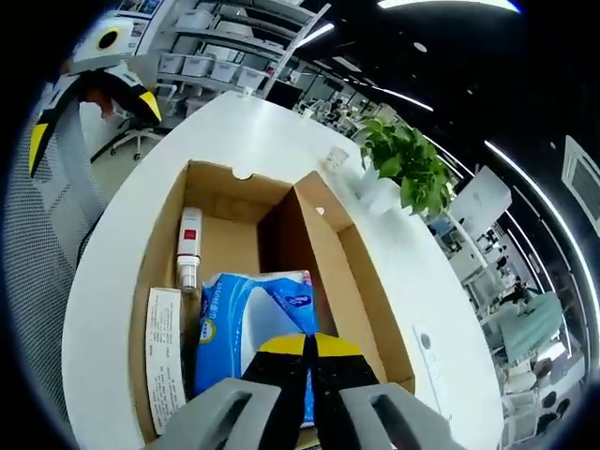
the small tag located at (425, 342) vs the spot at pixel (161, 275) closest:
spot at pixel (161, 275)
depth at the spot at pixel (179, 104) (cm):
147.2
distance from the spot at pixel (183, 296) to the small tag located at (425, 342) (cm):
44.5
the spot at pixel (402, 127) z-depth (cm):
43.4
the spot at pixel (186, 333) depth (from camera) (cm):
15.5
